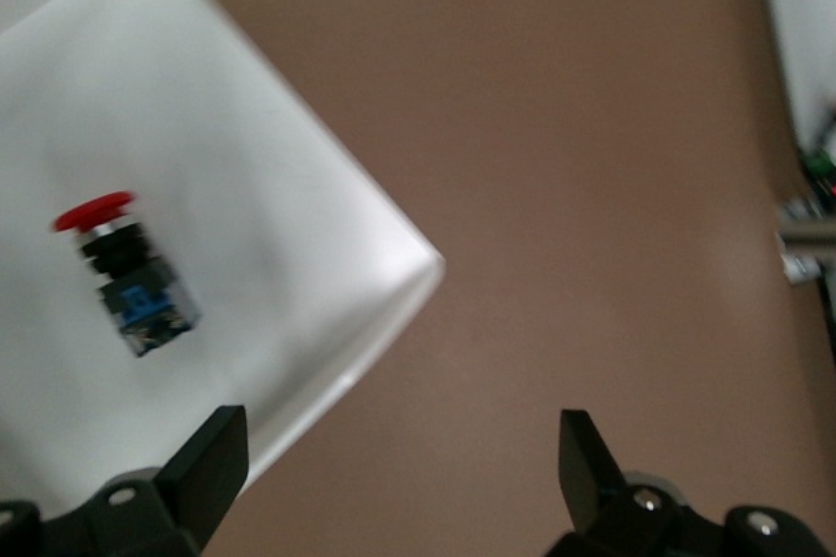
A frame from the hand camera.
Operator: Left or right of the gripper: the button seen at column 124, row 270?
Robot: left
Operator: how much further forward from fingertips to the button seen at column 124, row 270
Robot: about 0.114 meters
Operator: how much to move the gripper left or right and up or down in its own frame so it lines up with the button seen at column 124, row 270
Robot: 0.153 meters to the left, 0.026 meters up
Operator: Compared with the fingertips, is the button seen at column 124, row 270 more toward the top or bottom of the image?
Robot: top
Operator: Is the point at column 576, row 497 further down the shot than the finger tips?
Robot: yes
